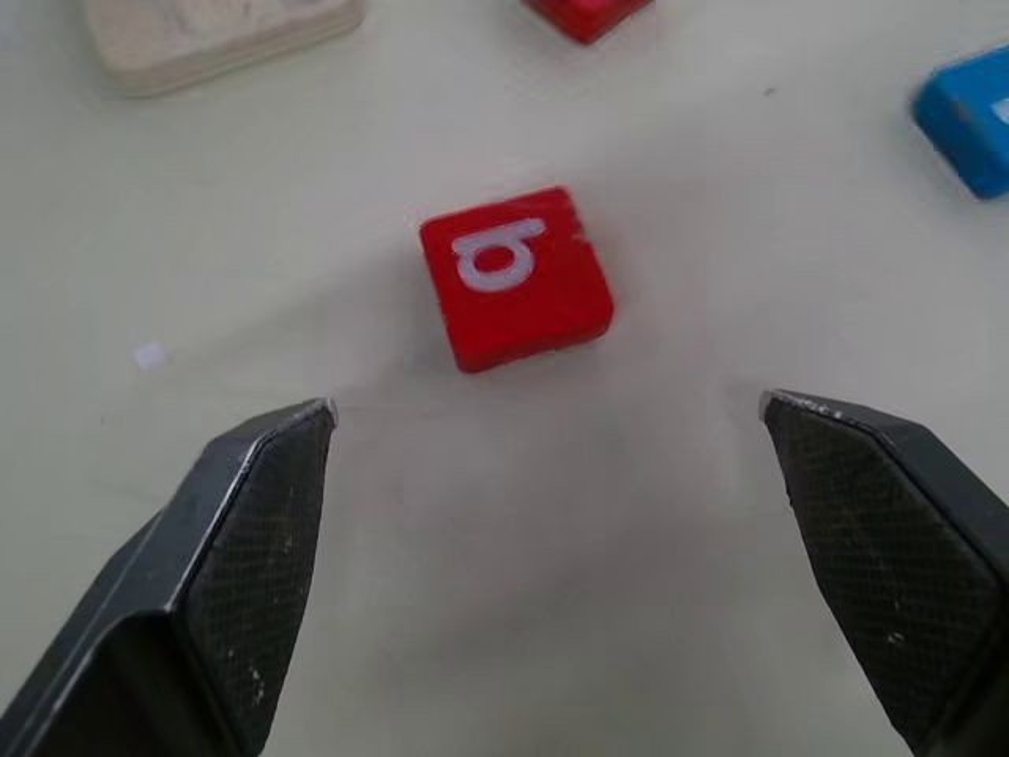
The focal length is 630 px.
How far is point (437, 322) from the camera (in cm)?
12.1
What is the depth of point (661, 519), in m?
0.10
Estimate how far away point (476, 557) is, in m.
0.10
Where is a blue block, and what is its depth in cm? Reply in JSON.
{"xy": [971, 115], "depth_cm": 12.9}
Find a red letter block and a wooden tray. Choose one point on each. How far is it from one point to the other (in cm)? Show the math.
Red letter block: at (517, 278), depth ≈ 11.6 cm
Wooden tray: at (219, 33), depth ≈ 14.5 cm
Gap across the image ≈ 9.3 cm
Depth gap = 14.5 - 11.6 = 2.9 cm
Total distance = √(gap across the image² + depth gap²) = √(9.3² + 2.9²) = 9.7 cm
